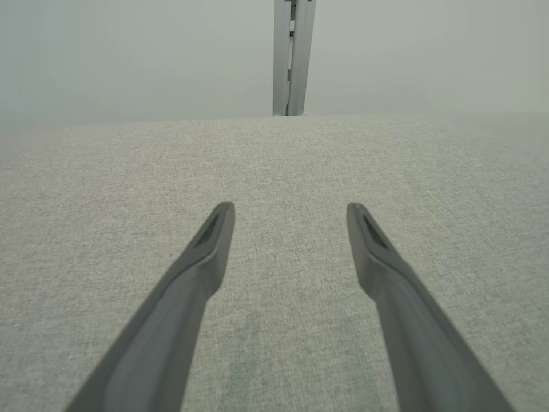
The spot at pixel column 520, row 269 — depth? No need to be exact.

17 cm

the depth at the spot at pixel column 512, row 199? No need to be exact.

22 cm

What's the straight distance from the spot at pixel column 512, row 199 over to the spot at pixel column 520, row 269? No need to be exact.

8 cm

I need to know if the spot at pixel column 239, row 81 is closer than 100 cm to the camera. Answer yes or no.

yes

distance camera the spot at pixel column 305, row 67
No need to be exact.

59 cm

